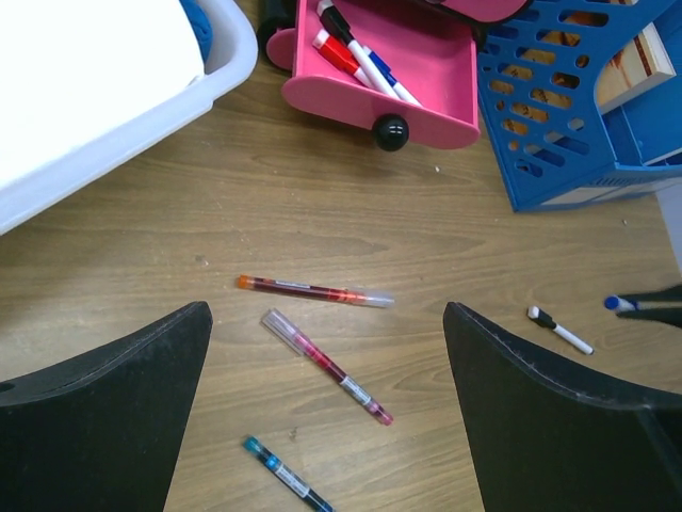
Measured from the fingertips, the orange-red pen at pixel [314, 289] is twenty-one centimetres away.
